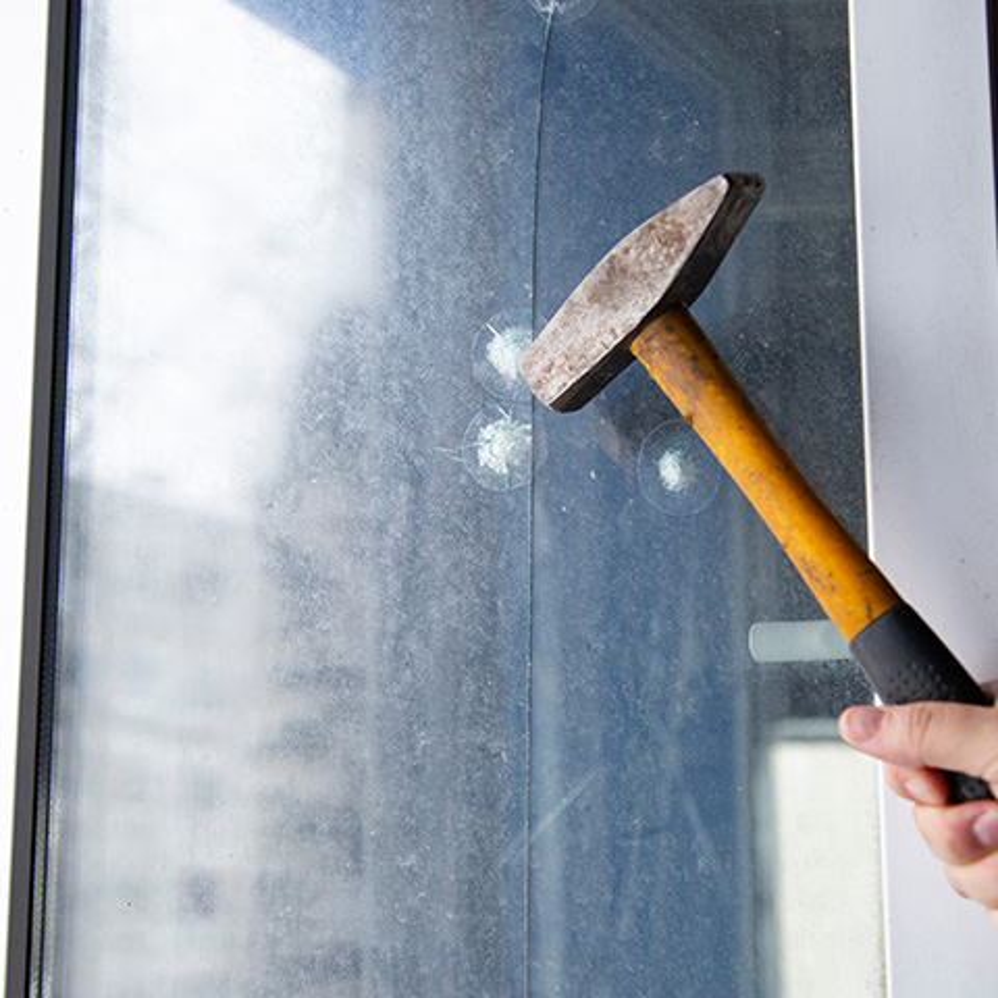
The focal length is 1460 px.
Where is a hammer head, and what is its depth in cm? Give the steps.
Position in the image: (637, 290)
Edge pixels: (535, 394), (751, 175)
Size in the image = √((751 - 535)² + (394 - 175)²) = 308 px
Physical size ≈ 12.6 cm
Depth = focal length · physical size / size in the image = 1460 · 12.6 / 308 = 59.7 cm
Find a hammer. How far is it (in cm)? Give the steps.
Position in the image: (732, 429)
Edge pixels: (608, 254), (988, 791)
Size in the image = √((988 - 608)² + (791 - 254)²) = 658 px
Physical size ≈ 26.2 cm
Depth = focal length · physical size / size in the image = 1460 · 26.2 / 658 = 58.1 cm
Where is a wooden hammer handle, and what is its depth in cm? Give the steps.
Position in the image: (805, 527)
Edge pixels: (651, 323), (988, 793)
Size in the image = √((988 - 651)² + (793 - 323)²) = 578 px
Physical size ≈ 22.2 cm
Depth = focal length · physical size / size in the image = 1460 · 22.2 / 578 = 56.1 cm
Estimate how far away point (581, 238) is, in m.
0.677
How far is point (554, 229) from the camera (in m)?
0.680
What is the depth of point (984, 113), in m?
0.610
